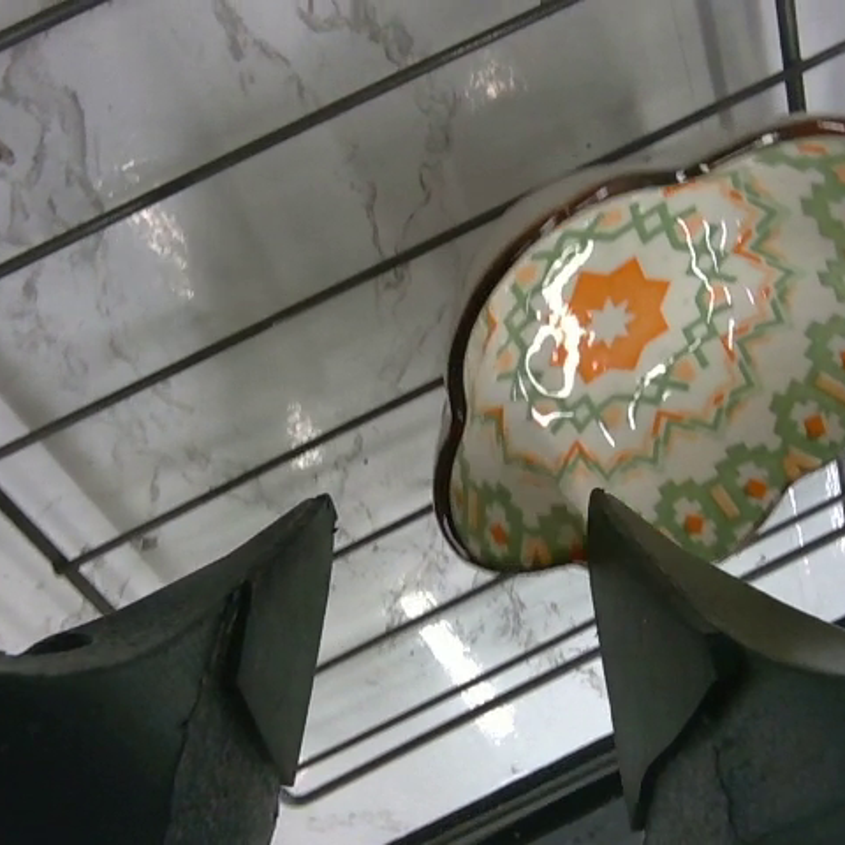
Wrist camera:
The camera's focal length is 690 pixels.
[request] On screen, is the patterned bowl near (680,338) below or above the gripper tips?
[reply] above
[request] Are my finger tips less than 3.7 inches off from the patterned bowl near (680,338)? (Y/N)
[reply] Y
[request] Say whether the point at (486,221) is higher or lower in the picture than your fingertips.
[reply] higher
